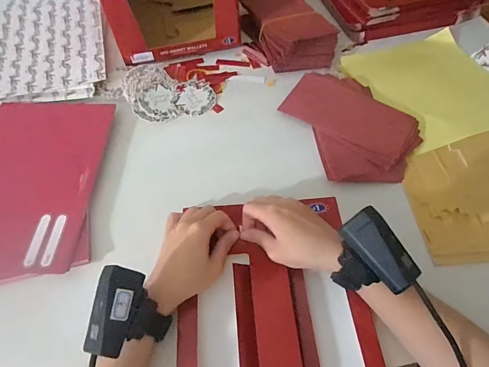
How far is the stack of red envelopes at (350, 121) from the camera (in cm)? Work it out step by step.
Opposite edges: (284, 99), (404, 175)
Real size: about 20.2 cm
Size in pixels = sqrt((404 - 284)^2 + (175 - 99)^2) = 142 px
Focal length: about 330 px
Depth = focal length * real size / size in pixels = 330 * 20.2 / 142 = 46.9 cm
